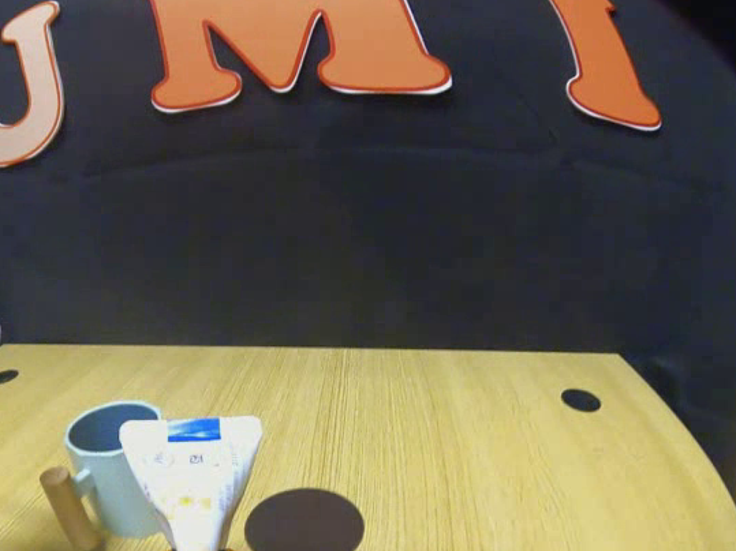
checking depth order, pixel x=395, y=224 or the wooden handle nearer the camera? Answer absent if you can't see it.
The wooden handle
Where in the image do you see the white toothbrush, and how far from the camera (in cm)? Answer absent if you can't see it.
absent
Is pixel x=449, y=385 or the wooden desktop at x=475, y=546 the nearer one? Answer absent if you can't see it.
The wooden desktop at x=475, y=546
